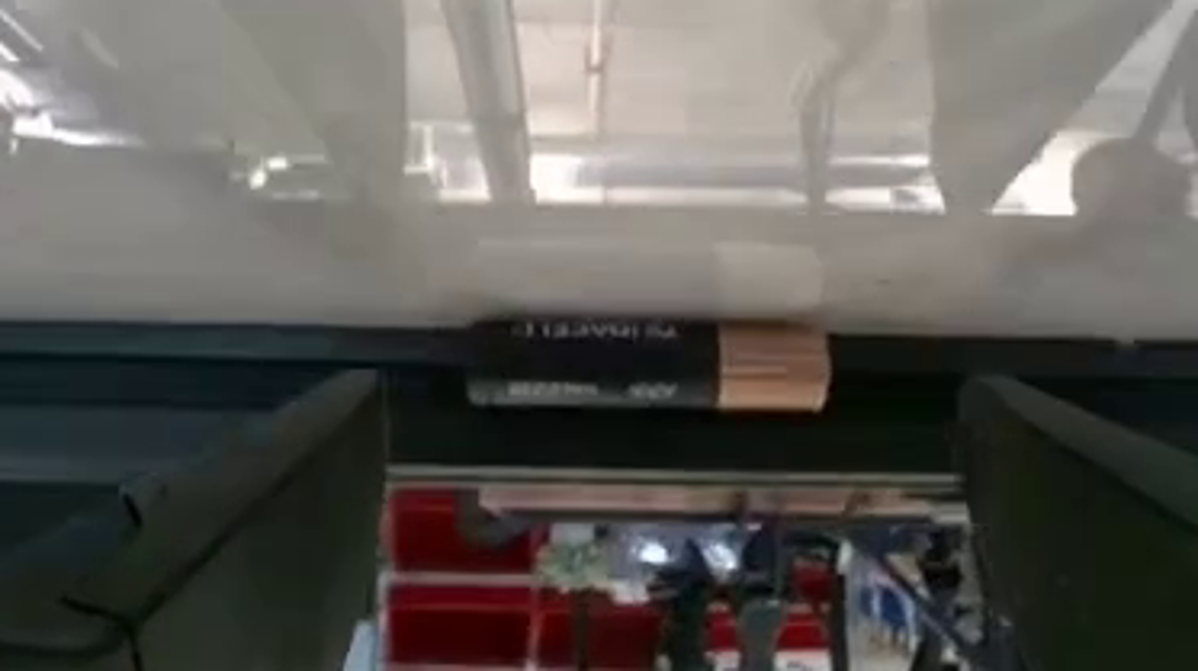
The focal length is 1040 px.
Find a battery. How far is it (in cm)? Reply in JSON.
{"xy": [550, 361], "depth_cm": 12.2}
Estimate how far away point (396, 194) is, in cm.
8.4
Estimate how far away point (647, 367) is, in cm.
12.2
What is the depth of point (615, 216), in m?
0.088
